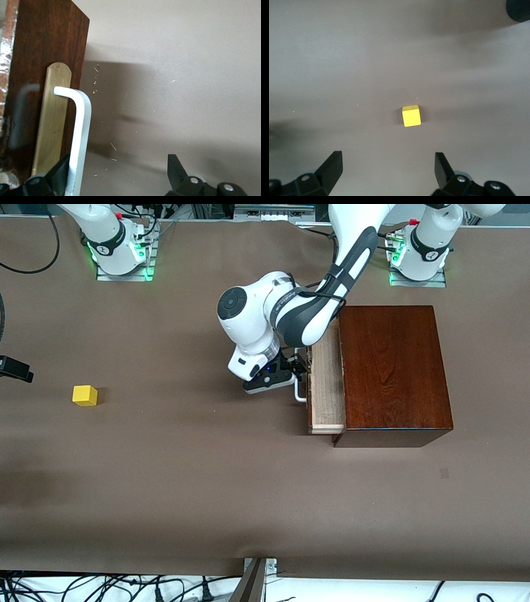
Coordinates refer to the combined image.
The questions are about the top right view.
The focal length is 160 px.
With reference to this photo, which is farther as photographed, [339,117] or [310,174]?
[339,117]

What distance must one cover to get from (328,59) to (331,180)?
42.8cm

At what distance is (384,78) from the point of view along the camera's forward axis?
0.484 m

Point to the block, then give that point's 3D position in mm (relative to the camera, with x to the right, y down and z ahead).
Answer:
(411, 115), at (32, 49, 458)

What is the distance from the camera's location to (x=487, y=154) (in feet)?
1.736

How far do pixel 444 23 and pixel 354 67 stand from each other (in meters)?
0.293

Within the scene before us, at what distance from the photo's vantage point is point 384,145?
53.7cm

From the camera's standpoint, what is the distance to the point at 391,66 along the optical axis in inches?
18.68

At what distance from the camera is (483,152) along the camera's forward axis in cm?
52.8

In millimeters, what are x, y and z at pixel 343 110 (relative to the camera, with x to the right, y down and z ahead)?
(-185, 38, 513)

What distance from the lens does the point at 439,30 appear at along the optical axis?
1.465 ft

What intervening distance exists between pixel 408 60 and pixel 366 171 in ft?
1.357

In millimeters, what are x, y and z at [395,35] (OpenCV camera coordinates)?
(-14, -182, 454)

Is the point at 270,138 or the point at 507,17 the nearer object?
the point at 507,17

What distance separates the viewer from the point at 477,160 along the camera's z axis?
21.08 inches

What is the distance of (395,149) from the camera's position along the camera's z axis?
538mm

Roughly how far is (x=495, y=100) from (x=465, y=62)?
0.154 meters

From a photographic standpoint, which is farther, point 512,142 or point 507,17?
point 512,142
